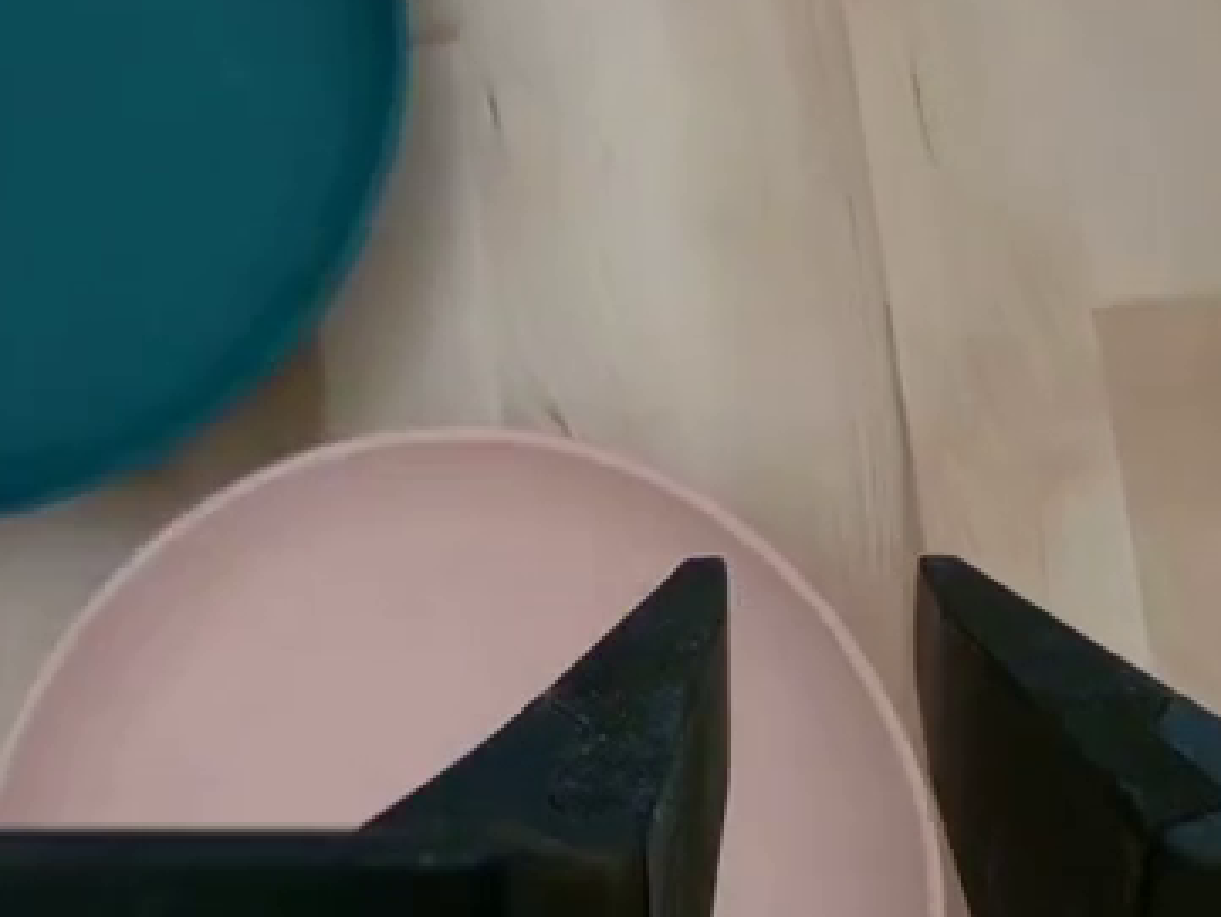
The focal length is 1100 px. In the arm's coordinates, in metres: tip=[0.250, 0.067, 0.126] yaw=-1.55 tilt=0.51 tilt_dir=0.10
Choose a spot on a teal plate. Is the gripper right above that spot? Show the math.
Teal plate: at (35, 1)
Spot straight below the gripper: (808, 586)
Gap right in the picture ≈ -0.184 m
Gap up in the picture ≈ 0.139 m
Picture right, in the arm's axes = (cos(yaw), sin(yaw)) = (cos(-1.55), sin(-1.55)) = (0.021, -1.000)
Picture up, in the arm's axes = (-sin(yaw), cos(yaw)) = (1.000, 0.021)
Move = gap right × picture right + gap up × picture up = -0.184 × (0.021, -1.000) + 0.139 × (1.000, 0.021) = (0.135, 0.187) m
New position = tip + move = (0.250, 0.067) + (0.135, 0.187) = (0.385, 0.254) m
Length of the move = √(0.135² + 0.187²) = 0.231 m
Lined up (within 0.02 m)? 0.231 ≥ 0.02, so no
